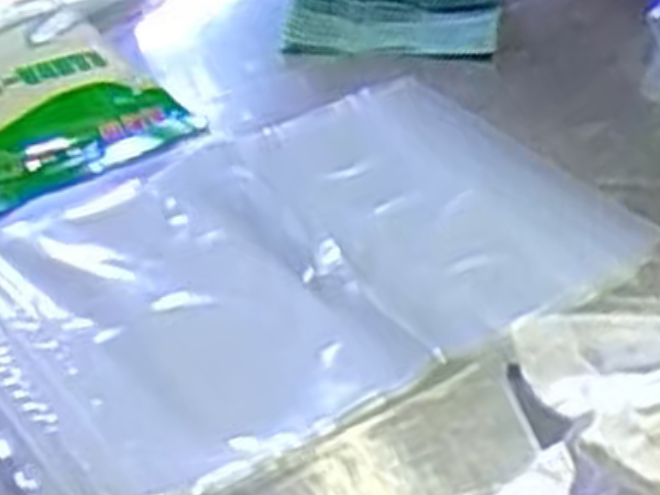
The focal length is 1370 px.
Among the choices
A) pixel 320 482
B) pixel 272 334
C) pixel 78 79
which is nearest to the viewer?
pixel 320 482

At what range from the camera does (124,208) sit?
0.803 metres

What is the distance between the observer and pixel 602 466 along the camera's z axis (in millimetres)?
618

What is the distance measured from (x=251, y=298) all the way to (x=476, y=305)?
121 mm

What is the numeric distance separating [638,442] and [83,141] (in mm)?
404

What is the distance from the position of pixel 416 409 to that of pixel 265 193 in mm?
185

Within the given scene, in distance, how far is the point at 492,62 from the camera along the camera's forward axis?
0.945 m

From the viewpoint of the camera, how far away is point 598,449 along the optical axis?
616 mm

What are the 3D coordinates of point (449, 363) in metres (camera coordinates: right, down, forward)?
(0.062, 0.060, 0.717)

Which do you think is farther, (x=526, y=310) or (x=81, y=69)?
(x=81, y=69)

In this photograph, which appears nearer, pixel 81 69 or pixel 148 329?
pixel 148 329

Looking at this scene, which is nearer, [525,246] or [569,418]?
[569,418]

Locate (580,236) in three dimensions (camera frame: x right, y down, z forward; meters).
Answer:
(0.145, -0.006, 0.791)

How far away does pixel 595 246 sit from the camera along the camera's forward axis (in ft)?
2.571

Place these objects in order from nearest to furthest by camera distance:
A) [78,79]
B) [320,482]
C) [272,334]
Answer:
[320,482]
[272,334]
[78,79]

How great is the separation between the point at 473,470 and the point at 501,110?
31.3 cm

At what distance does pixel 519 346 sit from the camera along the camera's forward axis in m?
0.719

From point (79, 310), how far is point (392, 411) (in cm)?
17.6

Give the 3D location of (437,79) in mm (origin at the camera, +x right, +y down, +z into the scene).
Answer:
(73, -114, 928)

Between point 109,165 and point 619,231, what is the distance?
1.013 ft

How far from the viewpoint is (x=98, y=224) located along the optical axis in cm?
78.6

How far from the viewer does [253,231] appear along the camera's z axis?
0.786 meters

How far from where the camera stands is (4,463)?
25.46 inches
